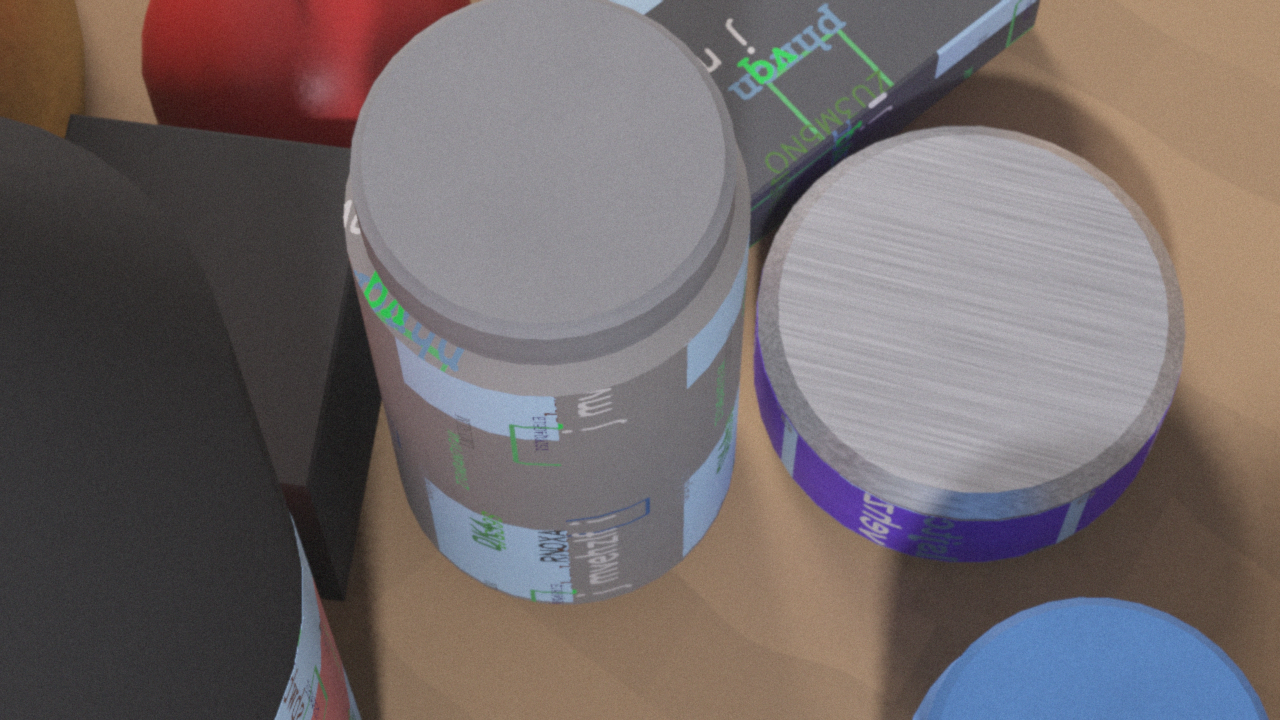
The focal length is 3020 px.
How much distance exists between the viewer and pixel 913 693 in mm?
603

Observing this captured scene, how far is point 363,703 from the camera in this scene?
60.3 cm

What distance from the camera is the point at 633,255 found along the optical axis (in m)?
0.487

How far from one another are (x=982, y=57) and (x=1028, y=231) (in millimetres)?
62

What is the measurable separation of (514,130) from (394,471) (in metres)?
0.143

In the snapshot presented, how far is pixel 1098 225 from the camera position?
60.3 cm

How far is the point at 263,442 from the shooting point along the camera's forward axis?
416mm

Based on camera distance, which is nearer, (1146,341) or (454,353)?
(454,353)

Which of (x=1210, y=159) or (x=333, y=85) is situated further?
(x=1210, y=159)

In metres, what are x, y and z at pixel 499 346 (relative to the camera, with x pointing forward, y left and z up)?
(0.488, 0.023, 0.002)

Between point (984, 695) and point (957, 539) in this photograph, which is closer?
point (984, 695)

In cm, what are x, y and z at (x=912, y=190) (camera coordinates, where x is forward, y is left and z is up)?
(60.6, -5.5, 3.4)

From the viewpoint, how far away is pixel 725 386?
0.546 meters

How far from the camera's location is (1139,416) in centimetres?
58.8

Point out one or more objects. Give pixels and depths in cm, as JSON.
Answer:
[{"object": "can", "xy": [966, 343], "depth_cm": 59.3}]

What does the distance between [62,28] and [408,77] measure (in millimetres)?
152

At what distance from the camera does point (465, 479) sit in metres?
0.548

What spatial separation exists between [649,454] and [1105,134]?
0.534 ft
